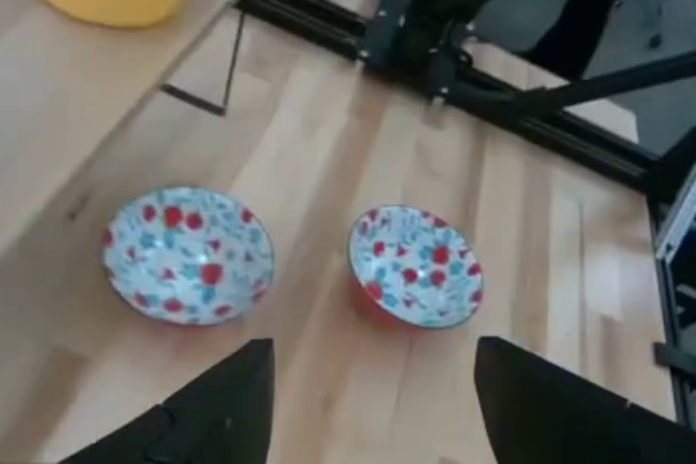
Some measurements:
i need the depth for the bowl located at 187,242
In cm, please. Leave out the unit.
42.4

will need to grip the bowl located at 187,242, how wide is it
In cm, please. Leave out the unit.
11.9

